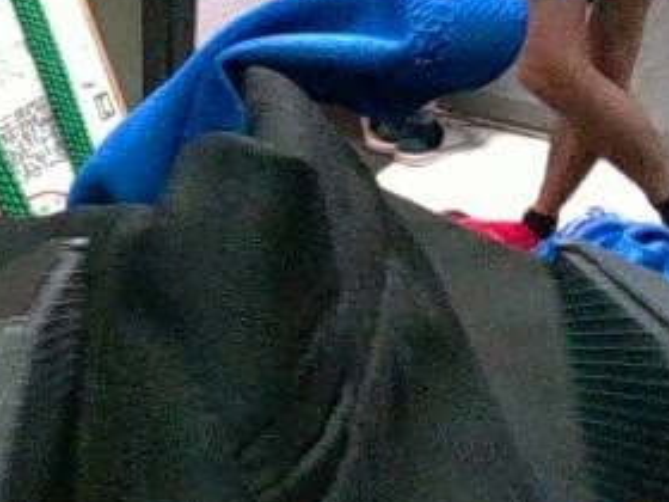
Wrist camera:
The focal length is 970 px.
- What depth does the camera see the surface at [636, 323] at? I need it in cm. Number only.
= 9.3
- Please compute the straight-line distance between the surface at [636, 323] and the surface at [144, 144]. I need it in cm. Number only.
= 7.3
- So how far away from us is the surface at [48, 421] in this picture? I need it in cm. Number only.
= 8.3
